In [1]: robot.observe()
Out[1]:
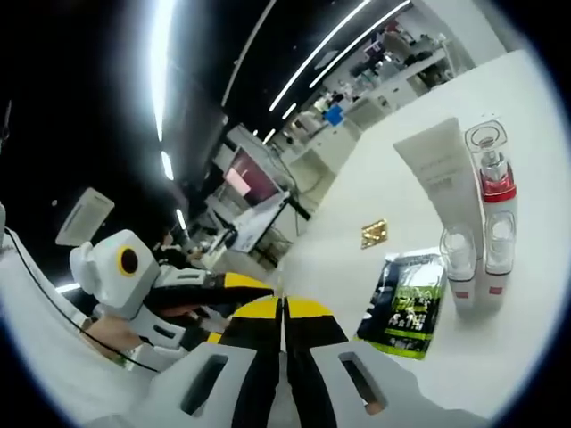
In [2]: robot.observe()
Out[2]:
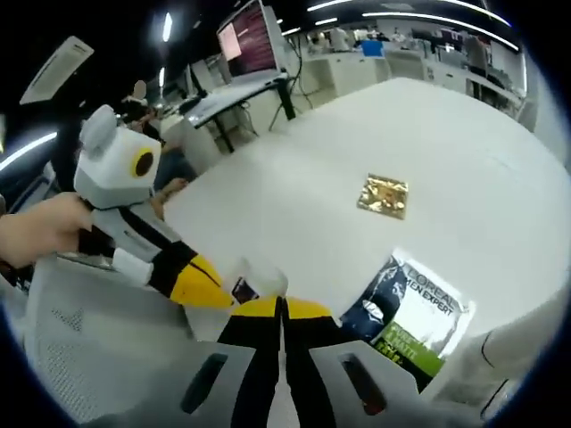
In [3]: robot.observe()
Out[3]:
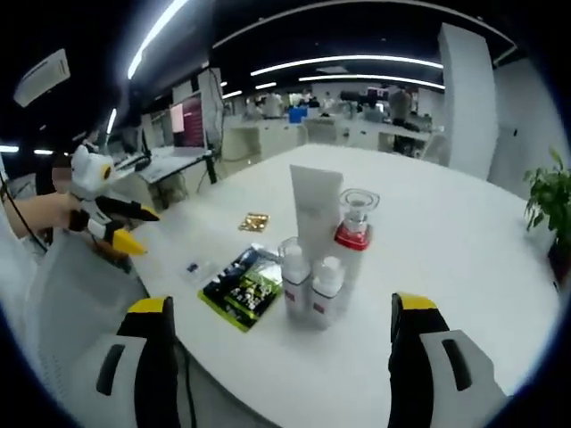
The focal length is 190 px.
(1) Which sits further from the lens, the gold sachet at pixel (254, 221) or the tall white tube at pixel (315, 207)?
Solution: gold sachet
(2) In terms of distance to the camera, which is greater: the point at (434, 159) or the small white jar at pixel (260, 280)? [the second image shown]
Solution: point at (434, 159)
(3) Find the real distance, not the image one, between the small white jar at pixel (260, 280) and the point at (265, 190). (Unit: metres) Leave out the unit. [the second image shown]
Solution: 0.19
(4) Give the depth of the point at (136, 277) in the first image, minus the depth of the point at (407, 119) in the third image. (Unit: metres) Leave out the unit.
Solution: -2.55
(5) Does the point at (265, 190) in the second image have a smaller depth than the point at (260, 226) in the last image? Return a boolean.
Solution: true
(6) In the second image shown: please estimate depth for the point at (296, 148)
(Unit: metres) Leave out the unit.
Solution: 0.37
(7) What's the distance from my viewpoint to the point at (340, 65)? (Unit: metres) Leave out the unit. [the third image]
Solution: 3.51
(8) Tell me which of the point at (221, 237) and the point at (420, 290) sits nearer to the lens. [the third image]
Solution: point at (420, 290)
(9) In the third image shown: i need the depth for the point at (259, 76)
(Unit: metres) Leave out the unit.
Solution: 4.04
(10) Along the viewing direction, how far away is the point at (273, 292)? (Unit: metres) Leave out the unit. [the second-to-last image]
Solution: 0.13
